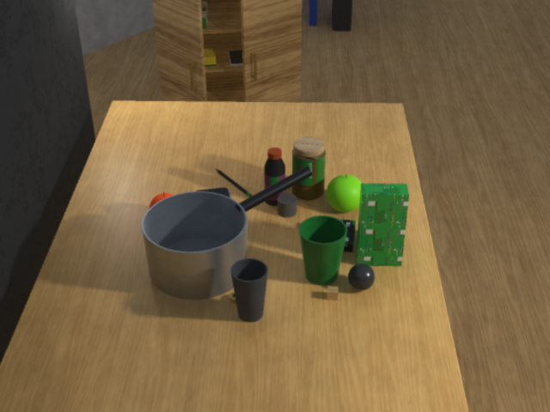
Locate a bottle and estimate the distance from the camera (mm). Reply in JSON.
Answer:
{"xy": [273, 172], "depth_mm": 1721}

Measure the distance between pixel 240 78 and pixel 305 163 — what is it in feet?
6.352

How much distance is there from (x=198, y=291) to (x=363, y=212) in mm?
344

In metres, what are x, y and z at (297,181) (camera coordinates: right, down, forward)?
(0.046, -0.049, 1.619)

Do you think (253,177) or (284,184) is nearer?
(284,184)

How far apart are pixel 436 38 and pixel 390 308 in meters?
3.208

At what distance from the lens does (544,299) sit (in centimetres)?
264.7

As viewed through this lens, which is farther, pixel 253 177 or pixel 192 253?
pixel 253 177

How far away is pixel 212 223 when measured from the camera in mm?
1649

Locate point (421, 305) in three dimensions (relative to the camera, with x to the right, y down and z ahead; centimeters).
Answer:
(27.4, 18.5, 150.2)

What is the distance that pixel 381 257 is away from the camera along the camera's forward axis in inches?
62.40

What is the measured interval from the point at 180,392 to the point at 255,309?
8.22 inches

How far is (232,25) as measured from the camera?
3241 mm

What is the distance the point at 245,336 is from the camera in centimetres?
143.5

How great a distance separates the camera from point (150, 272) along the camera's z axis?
1.548 m

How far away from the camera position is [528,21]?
461.0cm

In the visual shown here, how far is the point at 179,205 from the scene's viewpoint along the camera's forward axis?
1619mm

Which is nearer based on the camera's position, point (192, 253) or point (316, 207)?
point (192, 253)

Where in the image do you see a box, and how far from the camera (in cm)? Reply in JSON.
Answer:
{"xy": [381, 223], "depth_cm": 153.7}
